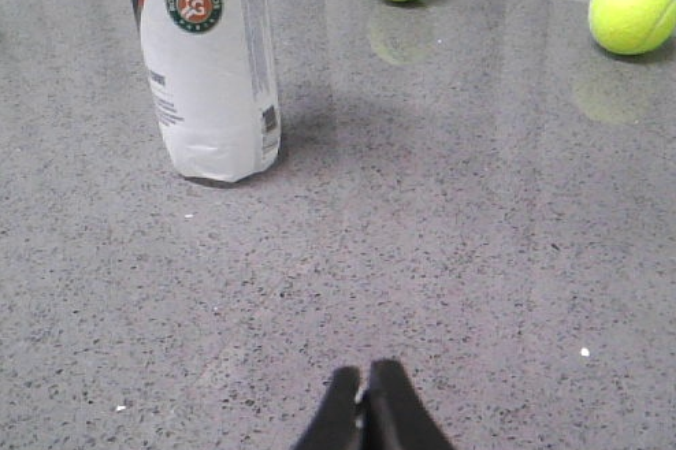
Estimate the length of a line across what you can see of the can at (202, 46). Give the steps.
Actual span ~ 7.0 cm
Edges: (142, 54), (271, 39)
Span in the image = sqrt((271 - 142)**2 + (54 - 39)**2) = 130 px
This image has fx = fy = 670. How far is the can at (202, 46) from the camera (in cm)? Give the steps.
Depth = focal length * actual span / span in the image = 670 * 7.0 / 130 = 36.1 cm
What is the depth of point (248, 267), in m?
0.360
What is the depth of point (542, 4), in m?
0.627
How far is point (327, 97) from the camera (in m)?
0.499
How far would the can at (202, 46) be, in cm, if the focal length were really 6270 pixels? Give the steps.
Depth = focal length * actual span / span in the image = 6270 * 7.0 / 130 = 337.6 cm
